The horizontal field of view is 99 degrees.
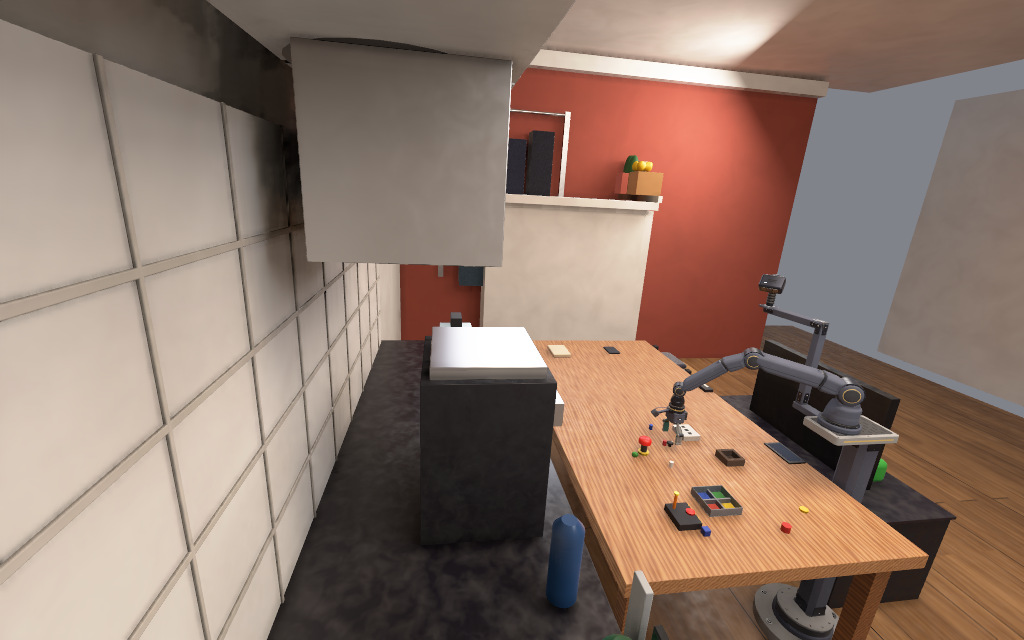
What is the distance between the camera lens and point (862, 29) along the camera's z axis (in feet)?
10.103

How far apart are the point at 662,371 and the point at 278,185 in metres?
2.368

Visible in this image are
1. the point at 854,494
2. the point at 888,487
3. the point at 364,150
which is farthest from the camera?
the point at 888,487

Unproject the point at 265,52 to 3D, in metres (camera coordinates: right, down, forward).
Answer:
(-0.551, -0.598, 0.976)

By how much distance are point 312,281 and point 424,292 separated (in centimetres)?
332.9

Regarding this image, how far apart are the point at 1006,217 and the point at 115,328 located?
6.824 metres

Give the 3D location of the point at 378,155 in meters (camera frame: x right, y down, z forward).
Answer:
(-0.214, -0.264, 0.699)

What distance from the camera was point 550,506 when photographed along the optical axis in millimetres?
1196

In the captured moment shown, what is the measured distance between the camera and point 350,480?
125.2cm

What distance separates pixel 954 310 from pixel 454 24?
6.635 m

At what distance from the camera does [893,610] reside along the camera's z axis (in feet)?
6.594

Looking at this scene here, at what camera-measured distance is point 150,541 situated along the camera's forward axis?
1.567ft

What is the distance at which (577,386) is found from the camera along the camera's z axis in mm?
2402

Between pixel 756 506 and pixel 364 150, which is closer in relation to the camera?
pixel 364 150

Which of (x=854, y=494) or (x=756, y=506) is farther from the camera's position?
(x=854, y=494)

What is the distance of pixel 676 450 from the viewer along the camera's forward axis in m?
1.844

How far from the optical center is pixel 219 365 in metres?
0.624

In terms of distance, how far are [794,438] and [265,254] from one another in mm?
2759

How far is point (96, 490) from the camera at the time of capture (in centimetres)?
39.5

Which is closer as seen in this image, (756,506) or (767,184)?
(756,506)

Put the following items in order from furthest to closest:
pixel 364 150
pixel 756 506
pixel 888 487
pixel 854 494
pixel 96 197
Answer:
pixel 888 487
pixel 854 494
pixel 756 506
pixel 364 150
pixel 96 197

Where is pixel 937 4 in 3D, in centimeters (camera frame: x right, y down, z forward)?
(258.5, -191.7, 265.0)

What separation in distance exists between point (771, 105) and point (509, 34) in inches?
194.05
